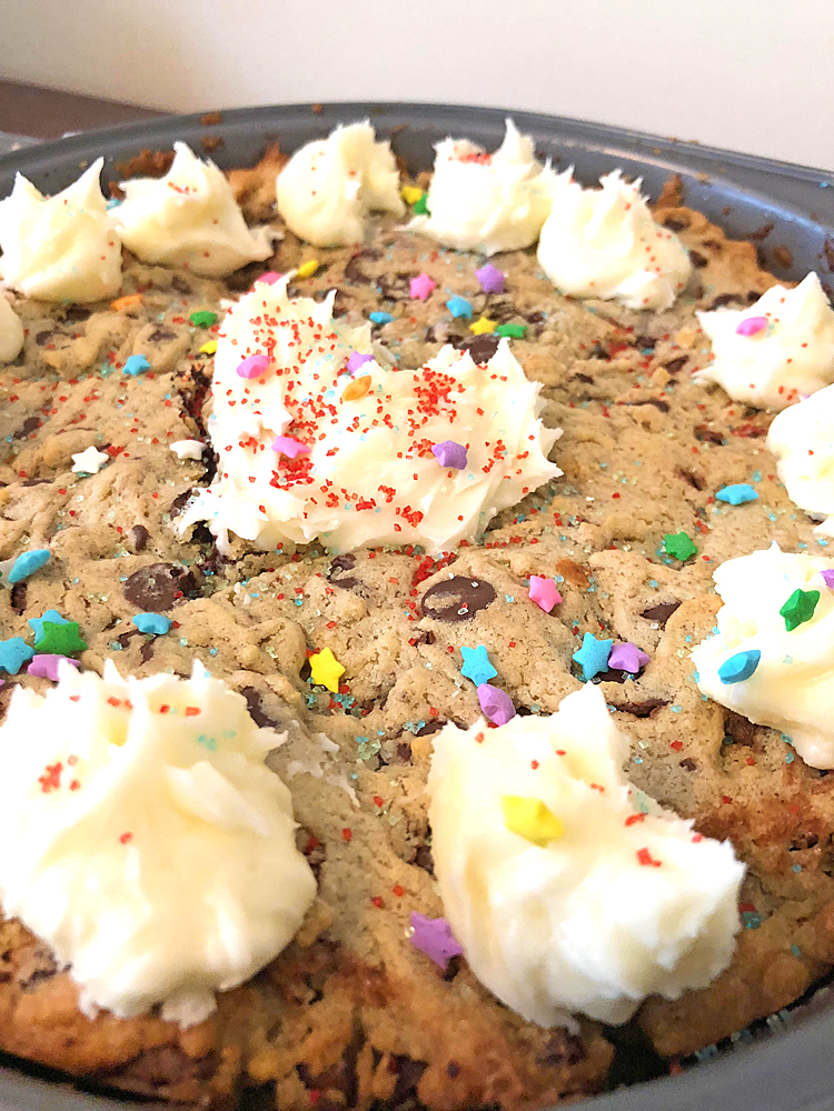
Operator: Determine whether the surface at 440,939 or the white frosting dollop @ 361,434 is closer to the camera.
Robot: The surface at 440,939 is nearer.
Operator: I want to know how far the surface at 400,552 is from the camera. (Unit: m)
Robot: 0.177 metres, roughly.
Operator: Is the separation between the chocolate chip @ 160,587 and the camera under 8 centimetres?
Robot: nope
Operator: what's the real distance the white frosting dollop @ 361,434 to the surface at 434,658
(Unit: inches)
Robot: About 1.5 inches.
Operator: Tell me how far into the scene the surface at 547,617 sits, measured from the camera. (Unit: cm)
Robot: Depth: 16.7 centimetres.
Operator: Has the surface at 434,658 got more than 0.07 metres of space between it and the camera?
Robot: yep
